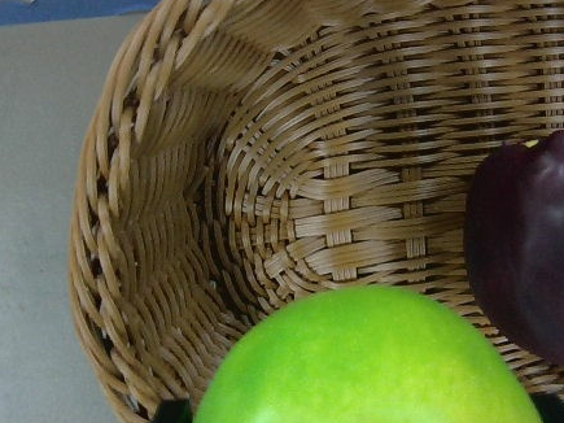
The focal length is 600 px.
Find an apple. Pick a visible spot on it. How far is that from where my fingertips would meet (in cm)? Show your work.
Where the fingertips would meet: pixel (355, 415), depth ≈ 16.0 cm
Apple: pixel (364, 398), depth ≈ 12.4 cm
Forward = object depth − fingertip depth = 12.4 − 16.0 = -3.6 cm
Right of the fingertips ≈ -0.1 cm
Down from the fingertips ≈ -1.6 cm
Straight-line distance = √(forward² + right² + down²) = √((-3.6)² + (-0.1)² + (-1.6)²) = 3.9 cm
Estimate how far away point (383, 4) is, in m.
0.241
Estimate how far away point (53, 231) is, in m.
0.255
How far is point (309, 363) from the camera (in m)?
0.131
